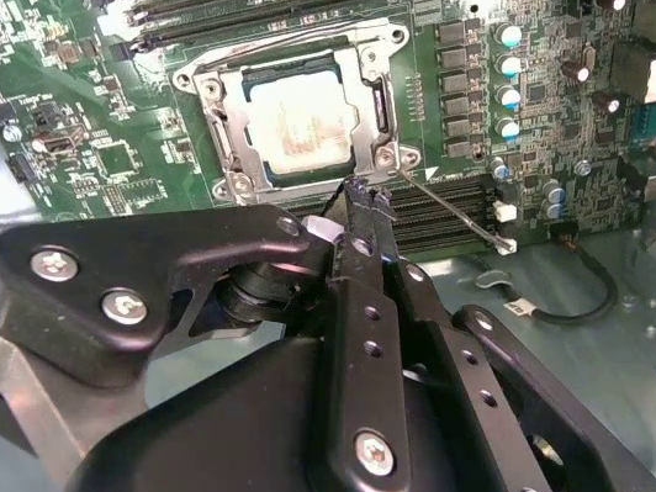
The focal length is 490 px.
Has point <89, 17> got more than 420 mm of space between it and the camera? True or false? false
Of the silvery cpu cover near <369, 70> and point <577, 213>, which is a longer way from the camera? point <577, 213>
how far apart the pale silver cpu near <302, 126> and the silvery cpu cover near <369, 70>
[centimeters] about 3.7 cm
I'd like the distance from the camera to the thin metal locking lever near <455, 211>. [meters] about 0.244 m
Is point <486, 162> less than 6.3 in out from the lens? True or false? false
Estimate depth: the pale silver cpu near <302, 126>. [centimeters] about 21.6 cm
